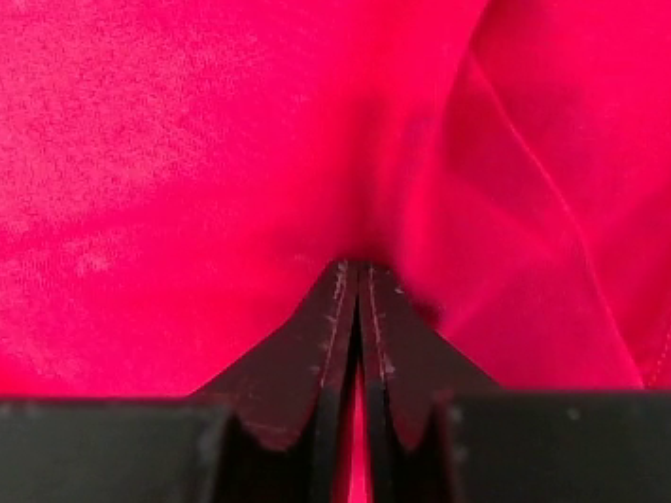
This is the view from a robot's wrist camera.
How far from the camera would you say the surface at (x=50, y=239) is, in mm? 140 mm.
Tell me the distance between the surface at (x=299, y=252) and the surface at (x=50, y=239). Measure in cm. 4.7 cm.
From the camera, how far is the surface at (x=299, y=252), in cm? 14.1 cm.
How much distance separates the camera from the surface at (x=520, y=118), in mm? 133 mm.
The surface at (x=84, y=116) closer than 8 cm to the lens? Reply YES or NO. NO.
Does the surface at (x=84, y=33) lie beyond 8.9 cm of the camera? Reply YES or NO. YES.
